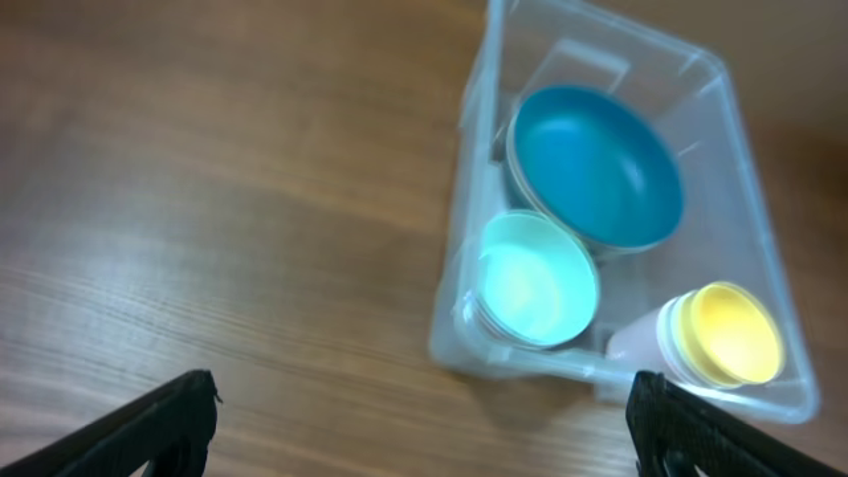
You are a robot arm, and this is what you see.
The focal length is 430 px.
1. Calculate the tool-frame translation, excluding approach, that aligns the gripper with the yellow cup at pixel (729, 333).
Right 229 millimetres and down 133 millimetres
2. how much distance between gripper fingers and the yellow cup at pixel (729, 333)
Approximately 324 millimetres
